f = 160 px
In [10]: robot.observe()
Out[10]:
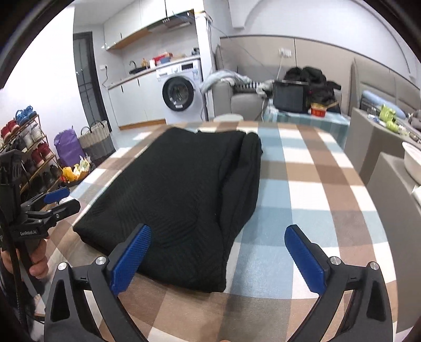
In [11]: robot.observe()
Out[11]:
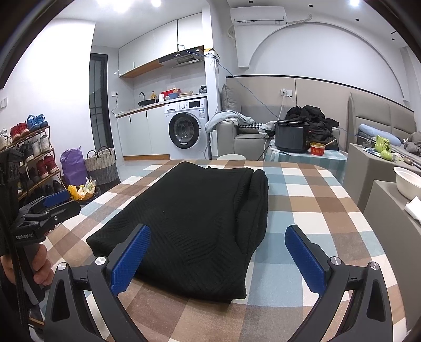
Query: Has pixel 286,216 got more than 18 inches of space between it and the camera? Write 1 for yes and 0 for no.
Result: 0
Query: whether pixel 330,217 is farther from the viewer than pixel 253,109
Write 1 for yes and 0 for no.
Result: 0
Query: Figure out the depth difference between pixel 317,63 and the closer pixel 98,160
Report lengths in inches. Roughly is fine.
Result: 19
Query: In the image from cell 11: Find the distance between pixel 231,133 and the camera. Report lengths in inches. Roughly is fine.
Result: 75
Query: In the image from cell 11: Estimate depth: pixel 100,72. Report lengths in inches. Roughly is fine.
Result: 76
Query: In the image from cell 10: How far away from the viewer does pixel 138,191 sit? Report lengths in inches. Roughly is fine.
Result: 10
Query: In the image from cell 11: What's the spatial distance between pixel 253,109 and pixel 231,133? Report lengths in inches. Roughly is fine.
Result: 36
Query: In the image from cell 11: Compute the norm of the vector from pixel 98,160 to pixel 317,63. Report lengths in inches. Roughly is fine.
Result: 140
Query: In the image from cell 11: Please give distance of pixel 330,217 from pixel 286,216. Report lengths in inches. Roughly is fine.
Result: 4
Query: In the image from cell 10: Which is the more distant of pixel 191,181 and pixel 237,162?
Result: pixel 237,162
